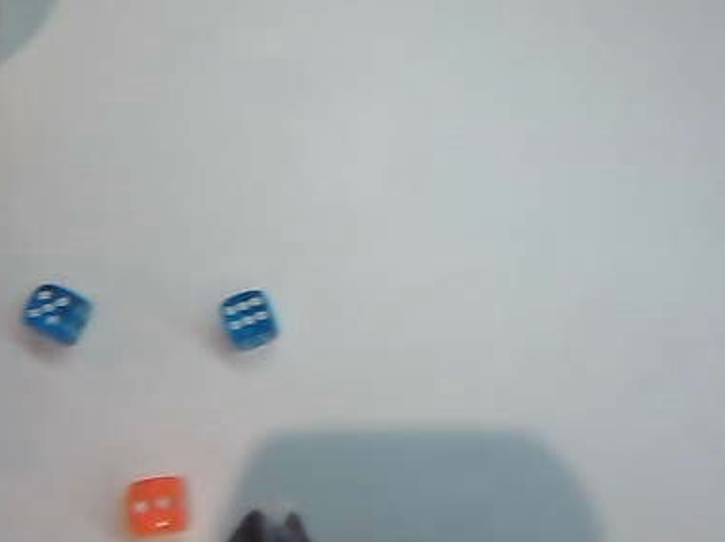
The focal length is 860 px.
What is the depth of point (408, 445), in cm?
21.3
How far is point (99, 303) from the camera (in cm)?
22.7
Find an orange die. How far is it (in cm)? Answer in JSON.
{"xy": [155, 504], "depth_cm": 19.6}
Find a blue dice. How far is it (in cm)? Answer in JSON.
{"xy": [58, 312], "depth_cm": 21.5}
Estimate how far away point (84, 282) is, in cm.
22.9
